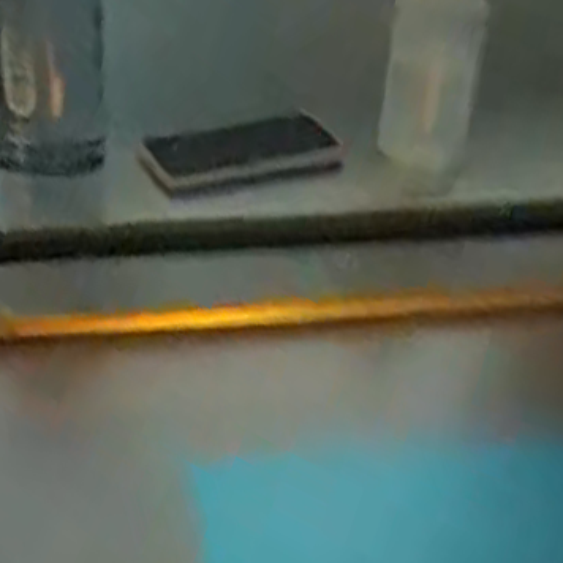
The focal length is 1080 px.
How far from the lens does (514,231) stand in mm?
793

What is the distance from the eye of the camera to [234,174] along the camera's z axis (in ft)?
2.646

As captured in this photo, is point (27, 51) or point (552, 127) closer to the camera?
point (27, 51)

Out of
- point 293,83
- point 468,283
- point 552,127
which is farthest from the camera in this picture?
point 552,127

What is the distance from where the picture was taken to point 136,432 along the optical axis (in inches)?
29.77

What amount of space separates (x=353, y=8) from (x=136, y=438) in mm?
345

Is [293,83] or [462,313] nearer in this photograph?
[462,313]

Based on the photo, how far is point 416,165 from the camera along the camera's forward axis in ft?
2.858

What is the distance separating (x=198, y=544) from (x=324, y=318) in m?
0.181

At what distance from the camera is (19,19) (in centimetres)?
77.8

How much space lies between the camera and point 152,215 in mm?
813

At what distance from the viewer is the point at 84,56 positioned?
0.809m

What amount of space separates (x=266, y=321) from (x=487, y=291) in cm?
15.2

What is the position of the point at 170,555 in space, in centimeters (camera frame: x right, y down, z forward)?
(-7.8, 19.3, 74.6)

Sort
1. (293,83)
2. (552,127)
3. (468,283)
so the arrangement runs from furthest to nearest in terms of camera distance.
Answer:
(552,127) > (293,83) > (468,283)

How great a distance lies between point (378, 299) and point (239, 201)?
0.420 ft

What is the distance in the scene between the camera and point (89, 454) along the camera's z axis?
0.756 meters

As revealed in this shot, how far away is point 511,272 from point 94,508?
340mm

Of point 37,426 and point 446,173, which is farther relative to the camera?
point 446,173

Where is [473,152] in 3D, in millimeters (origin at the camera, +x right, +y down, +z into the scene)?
(200, -134, 1148)

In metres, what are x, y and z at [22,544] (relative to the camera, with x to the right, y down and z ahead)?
(-0.182, 0.186, 0.744)

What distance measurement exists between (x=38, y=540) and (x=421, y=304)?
12.41 inches

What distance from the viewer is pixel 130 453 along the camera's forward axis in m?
0.755
